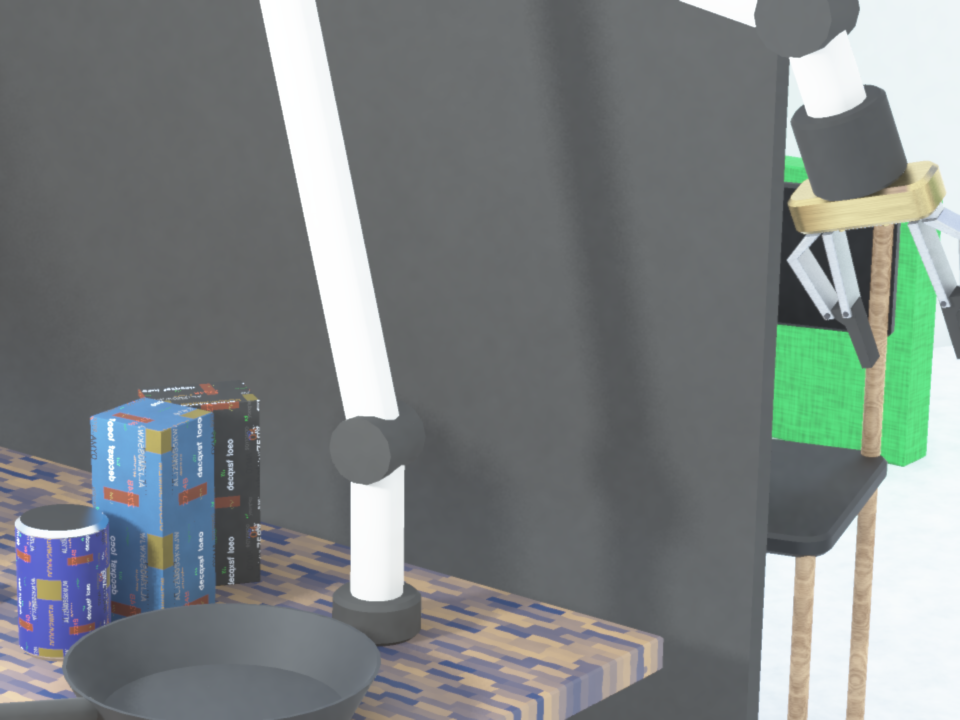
estimated 3D distance, the can at (61,577) to the box at (156,504): 0.1 m
closer to camera (the box at (156,504) vs the spot at (922,274)): The box at (156,504)
the spot at (243,621) depth value: 2.1 m
